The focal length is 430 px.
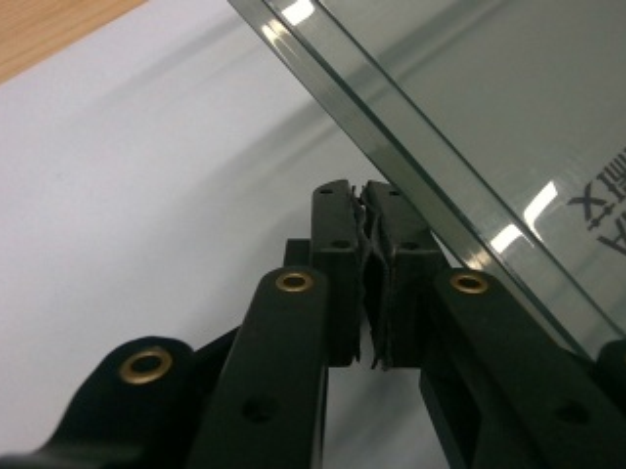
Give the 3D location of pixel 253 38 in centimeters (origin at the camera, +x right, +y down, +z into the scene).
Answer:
(-2.0, -6.7, 14.5)

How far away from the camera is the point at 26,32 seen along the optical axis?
0.601 feet

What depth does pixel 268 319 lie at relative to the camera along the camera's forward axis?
67 millimetres

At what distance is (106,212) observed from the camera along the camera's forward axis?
4.78 inches

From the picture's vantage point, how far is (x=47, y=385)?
0.337 feet

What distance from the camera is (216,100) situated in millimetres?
136

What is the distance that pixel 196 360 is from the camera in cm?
6.5

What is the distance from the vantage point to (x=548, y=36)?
0.13 m

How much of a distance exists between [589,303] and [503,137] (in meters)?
0.05

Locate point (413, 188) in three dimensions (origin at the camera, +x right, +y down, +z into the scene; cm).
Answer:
(2.6, -1.2, 10.7)

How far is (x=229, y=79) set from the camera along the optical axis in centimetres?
13.9

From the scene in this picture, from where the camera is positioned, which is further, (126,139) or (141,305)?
(126,139)

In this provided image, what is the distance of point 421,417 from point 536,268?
44 millimetres

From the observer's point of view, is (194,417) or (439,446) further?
(439,446)

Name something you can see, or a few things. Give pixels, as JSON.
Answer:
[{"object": "clear lid", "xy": [540, 118]}]

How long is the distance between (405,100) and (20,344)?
0.393 ft

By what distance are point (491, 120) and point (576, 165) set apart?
2.5cm

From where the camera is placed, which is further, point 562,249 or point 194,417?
point 562,249
